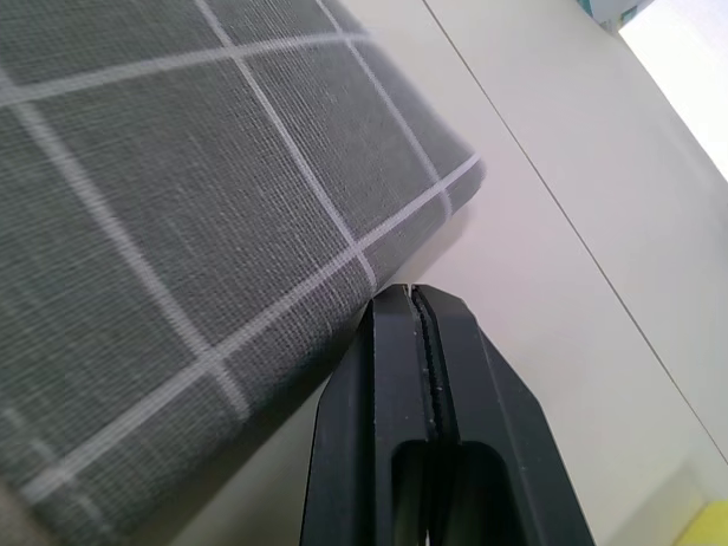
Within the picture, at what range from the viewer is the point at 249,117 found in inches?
3.21

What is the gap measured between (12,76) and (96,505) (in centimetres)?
6.0

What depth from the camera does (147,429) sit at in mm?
61

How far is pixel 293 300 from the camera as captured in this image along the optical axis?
76 mm

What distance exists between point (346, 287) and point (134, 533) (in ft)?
0.157

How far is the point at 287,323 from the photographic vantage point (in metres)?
0.075

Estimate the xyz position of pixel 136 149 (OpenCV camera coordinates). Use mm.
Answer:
(-34, -19, 70)

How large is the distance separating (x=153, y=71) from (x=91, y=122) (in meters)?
0.014

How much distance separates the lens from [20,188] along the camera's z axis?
0.202 feet

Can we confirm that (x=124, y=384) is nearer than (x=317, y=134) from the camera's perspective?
Yes

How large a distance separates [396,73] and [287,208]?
0.169 ft

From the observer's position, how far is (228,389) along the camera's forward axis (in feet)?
0.221

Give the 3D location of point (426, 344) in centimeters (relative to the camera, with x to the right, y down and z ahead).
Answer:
(0.9, 1.1, 7.1)

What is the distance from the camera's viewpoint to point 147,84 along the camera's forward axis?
0.242ft

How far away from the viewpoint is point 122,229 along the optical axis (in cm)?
6.6

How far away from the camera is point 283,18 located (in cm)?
9.4

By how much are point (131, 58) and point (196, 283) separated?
3.9cm

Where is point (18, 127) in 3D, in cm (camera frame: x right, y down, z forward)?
(-4.8, -2.0, 6.3)

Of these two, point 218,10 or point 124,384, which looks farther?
point 218,10

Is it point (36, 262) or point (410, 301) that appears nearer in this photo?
point (36, 262)

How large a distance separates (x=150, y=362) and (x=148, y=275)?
12mm
